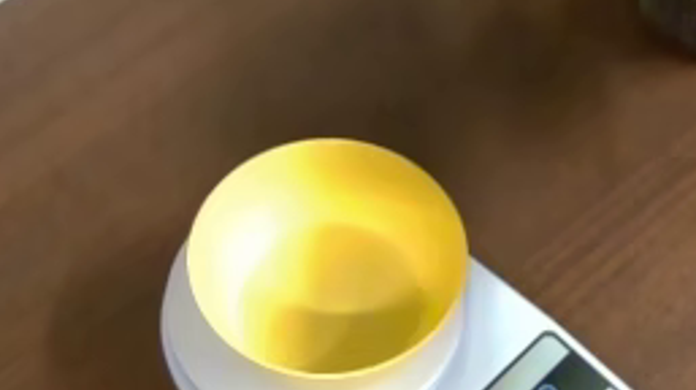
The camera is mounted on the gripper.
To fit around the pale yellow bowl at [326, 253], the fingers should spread 11.9 cm.
